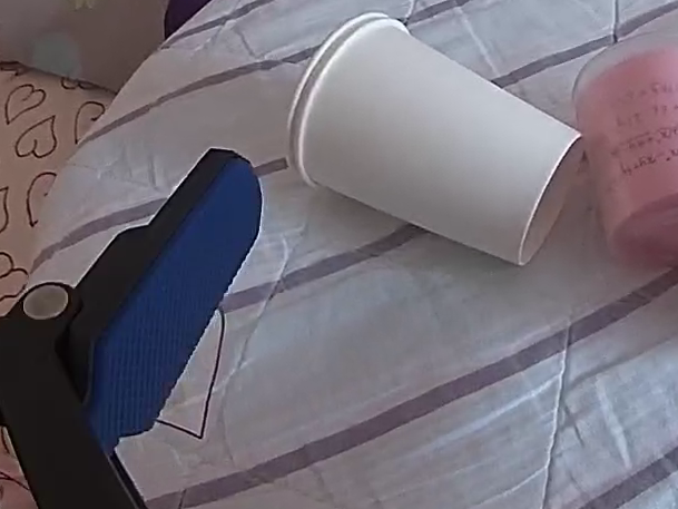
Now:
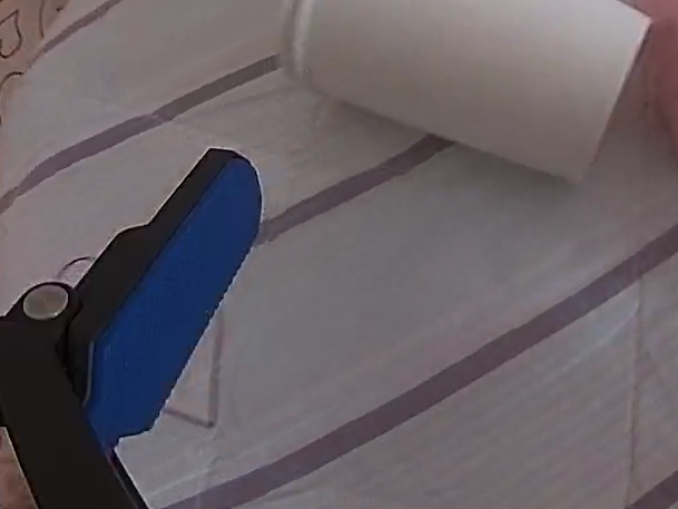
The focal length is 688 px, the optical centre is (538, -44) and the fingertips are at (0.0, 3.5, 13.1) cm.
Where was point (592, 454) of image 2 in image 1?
[512, 485]
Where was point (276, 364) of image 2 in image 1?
[260, 392]
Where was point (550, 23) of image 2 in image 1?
[495, 135]
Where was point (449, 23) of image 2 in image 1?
[416, 133]
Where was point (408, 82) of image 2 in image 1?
[382, 179]
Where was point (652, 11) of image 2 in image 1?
[586, 128]
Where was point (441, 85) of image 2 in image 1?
[408, 180]
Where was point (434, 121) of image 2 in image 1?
[403, 211]
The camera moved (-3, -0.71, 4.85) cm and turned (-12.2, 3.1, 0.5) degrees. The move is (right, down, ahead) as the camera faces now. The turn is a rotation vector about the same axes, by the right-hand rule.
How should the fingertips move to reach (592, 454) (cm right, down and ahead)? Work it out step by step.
Same point in image 1: (512, 485)
Lens distortion: too large to triangulate
Depth by eye: about 14.3 cm
Right of the camera: about 1.4 cm
Down from the camera: about 12.9 cm
From the fingertips = (right, down, depth) - fingertips = (1.4, 12.9, 14.3) - (0.0, 3.5, 13.1) = (1.4, 9.4, 1.2) cm
If I closed now, would that point be between the fingertips? no
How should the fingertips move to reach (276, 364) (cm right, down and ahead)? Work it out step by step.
Same point in image 1: (260, 392)
Lens distortion: too large to triangulate
Depth by eye: about 15.6 cm
Right of the camera: about -7.3 cm
Down from the camera: about 11.3 cm
From the fingertips = (right, down, depth) - fingertips = (-7.3, 11.3, 15.6) - (0.0, 3.5, 13.1) = (-7.3, 7.8, 2.5) cm
If I closed now, would that point be between the fingertips? no
